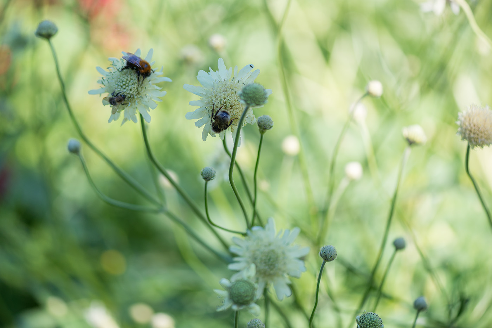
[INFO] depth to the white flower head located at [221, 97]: 288 millimetres
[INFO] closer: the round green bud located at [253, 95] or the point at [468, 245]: The round green bud located at [253, 95]
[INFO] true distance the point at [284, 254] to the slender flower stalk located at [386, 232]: 68 millimetres
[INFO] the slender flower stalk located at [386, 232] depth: 316 millimetres
